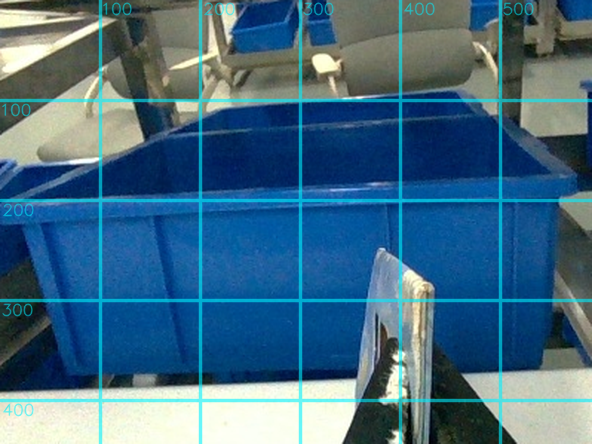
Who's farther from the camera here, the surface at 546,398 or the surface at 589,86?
The surface at 589,86
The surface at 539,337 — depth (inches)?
Approx. 19.1 inches
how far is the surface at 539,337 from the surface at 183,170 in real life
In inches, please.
Approx. 21.2 inches
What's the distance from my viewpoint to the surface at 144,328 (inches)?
Approx. 21.7 inches
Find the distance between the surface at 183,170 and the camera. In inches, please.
Approx. 33.5 inches
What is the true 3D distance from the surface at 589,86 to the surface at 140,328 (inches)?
Approx. 32.7 inches
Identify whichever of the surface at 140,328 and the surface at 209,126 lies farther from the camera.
The surface at 209,126
